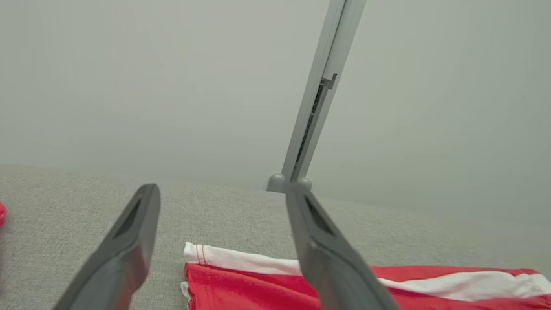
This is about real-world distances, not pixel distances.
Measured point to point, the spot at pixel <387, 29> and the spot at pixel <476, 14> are 19.1 centimetres apart.
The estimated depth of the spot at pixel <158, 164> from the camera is 72.7 centimetres.
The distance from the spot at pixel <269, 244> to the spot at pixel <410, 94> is 57.8 centimetres.
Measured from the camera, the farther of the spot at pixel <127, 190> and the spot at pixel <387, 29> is the spot at pixel <387, 29>.
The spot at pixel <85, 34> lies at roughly 57.2 centimetres from the camera.
